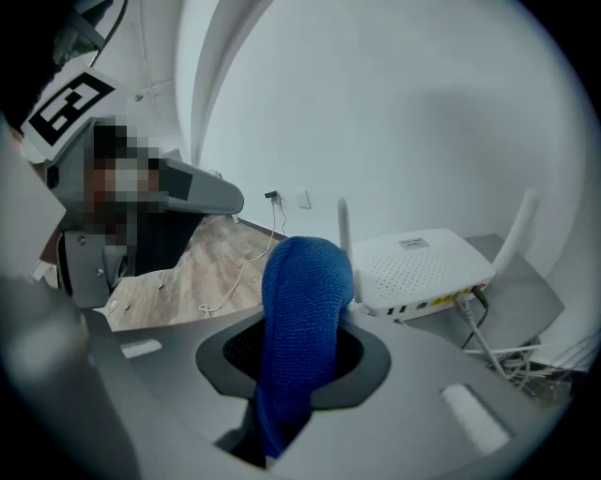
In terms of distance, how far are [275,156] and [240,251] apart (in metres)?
0.825

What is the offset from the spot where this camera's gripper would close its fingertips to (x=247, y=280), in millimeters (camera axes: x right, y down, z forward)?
(-316, 211, 707)

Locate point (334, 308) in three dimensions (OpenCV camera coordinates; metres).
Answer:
(0.019, 0.039, 0.071)

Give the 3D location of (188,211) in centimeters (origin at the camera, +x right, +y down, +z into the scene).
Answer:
(-7.5, -1.8, 8.0)

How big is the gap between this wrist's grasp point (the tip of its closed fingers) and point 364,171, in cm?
43.2

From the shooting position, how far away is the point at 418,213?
1.072 ft

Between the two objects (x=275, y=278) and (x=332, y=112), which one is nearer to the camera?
(x=275, y=278)

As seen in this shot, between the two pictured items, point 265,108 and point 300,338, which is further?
point 265,108

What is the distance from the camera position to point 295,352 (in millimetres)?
63

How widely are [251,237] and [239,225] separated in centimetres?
56.2

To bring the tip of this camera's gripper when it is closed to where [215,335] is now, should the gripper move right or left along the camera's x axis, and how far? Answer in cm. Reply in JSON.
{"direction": "left", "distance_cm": 3.5}

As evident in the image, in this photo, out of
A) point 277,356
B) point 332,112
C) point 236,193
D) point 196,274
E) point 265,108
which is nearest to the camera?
point 277,356

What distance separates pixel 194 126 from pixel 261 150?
1552mm

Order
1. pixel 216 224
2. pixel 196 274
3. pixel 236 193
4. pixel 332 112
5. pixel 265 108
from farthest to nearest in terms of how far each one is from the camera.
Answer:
pixel 216 224 > pixel 196 274 > pixel 265 108 > pixel 332 112 > pixel 236 193

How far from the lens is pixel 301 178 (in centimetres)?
60.5

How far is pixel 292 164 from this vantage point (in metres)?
0.604

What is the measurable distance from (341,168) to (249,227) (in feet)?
4.492

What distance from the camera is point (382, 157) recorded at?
329mm

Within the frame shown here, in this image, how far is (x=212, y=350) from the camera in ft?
0.150

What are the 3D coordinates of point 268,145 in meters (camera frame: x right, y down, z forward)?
(-0.169, -0.480, 0.655)

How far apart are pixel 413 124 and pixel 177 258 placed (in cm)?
48.5

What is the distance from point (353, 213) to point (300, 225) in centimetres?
36.0

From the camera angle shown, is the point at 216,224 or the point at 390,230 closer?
the point at 390,230

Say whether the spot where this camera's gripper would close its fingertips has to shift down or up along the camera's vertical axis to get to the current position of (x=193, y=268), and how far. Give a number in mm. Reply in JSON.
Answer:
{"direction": "down", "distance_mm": 239}

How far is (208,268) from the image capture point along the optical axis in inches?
41.67

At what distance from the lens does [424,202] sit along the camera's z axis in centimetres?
30.0

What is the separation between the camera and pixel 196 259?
1284 millimetres
